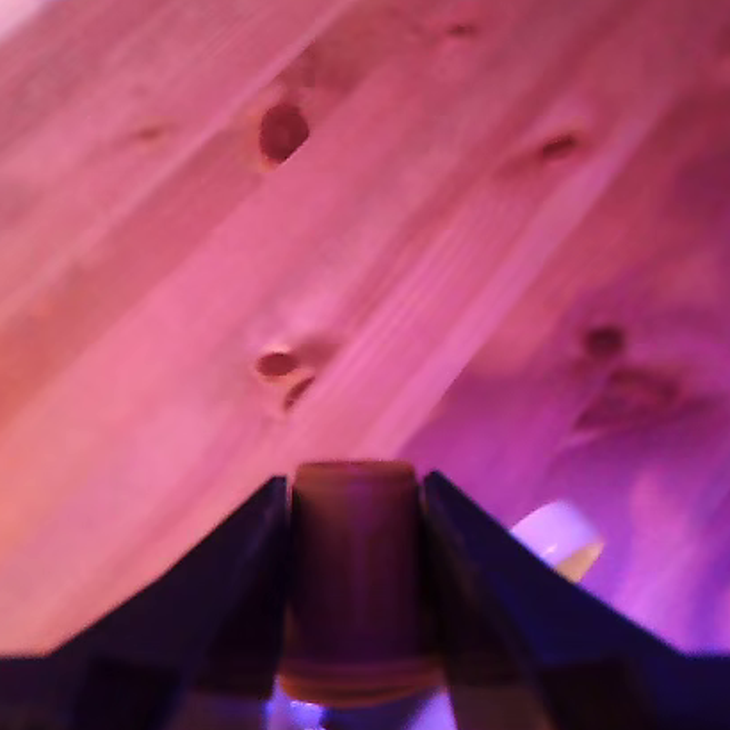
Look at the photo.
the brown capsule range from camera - 11.2 cm.
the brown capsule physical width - 1.8 cm.
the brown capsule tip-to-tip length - 3.4 cm.
